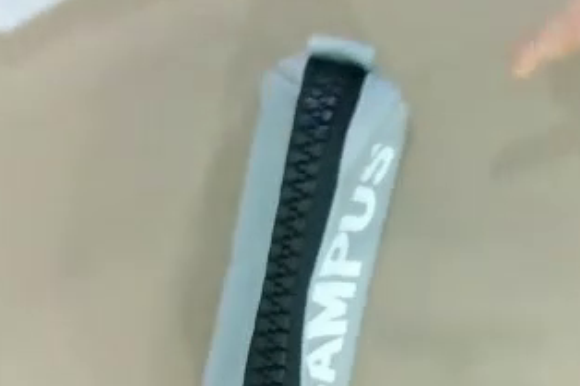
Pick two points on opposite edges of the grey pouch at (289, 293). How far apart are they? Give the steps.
Actual span ≈ 7.7 cm
Endpoints: (224, 280), (363, 308)
Span in the image = √((363 − 224)² + (308 − 280)²) = 142 px
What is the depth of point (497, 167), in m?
0.367
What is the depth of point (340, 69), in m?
0.288
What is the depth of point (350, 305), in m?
0.351
